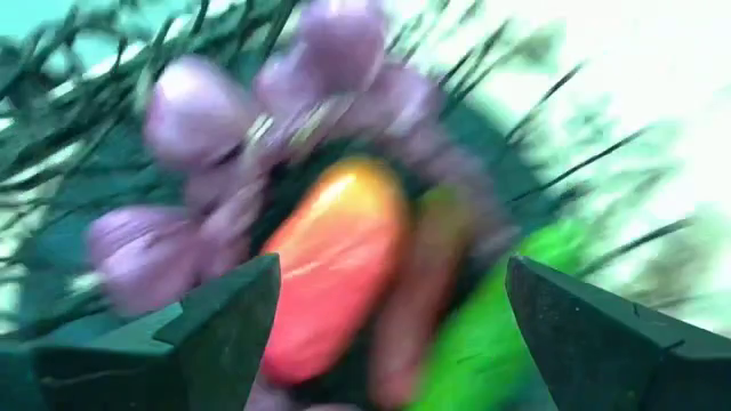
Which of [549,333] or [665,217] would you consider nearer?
[549,333]

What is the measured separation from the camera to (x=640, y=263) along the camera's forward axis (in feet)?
0.881

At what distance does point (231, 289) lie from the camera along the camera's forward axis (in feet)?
0.257

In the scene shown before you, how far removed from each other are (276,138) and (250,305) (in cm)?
11.3

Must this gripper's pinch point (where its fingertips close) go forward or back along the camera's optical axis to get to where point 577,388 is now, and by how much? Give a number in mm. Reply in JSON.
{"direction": "back", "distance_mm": 32}

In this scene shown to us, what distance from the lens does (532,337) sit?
0.093m

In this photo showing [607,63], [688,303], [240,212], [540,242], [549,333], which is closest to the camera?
[549,333]

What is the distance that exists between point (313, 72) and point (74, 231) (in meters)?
0.179

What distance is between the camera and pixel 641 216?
0.278 metres

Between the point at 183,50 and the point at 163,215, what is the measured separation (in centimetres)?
16.0

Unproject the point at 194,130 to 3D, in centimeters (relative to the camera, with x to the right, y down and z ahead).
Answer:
(-8.1, -3.6, 17.2)

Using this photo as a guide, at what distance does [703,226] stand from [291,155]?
31.1 centimetres

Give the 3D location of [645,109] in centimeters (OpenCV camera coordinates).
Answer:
(22.7, -8.1, 29.9)

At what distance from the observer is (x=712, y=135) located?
0.297 m

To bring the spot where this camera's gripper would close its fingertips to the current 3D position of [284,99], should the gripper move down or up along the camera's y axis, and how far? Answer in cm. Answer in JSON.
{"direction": "up", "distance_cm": 7.1}

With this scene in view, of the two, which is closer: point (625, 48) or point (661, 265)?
point (661, 265)

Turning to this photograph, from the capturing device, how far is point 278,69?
0.181m

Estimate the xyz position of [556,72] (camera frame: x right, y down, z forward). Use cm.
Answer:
(15.5, -11.2, 30.2)

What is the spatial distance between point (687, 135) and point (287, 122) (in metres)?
0.320

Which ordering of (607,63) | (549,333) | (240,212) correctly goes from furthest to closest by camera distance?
1. (607,63)
2. (240,212)
3. (549,333)

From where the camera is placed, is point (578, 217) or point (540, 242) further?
point (578, 217)

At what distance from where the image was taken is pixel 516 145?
0.278 metres

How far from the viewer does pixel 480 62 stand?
0.977ft

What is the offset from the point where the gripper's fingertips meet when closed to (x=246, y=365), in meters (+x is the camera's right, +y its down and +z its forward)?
(-0.038, 0.016, -0.027)

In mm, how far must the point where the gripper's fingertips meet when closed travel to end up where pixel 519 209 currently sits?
191

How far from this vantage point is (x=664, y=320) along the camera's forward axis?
0.068 metres
